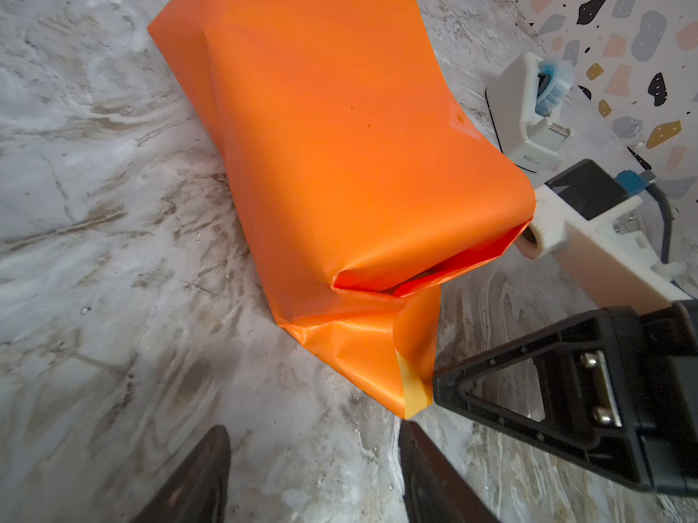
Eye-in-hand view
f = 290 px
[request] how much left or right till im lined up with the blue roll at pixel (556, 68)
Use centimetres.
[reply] 24.3 centimetres to the right.
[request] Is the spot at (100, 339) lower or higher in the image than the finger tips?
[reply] Higher.
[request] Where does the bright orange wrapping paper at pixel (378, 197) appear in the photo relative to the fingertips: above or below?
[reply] Above.
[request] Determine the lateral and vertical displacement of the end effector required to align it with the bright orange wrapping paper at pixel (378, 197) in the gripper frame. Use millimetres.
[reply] 25 millimetres to the right / 60 millimetres up.
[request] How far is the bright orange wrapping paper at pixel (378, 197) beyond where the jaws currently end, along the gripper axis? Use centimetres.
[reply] 5.5 centimetres.
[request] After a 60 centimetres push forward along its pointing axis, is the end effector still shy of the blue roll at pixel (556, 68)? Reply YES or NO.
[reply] NO.
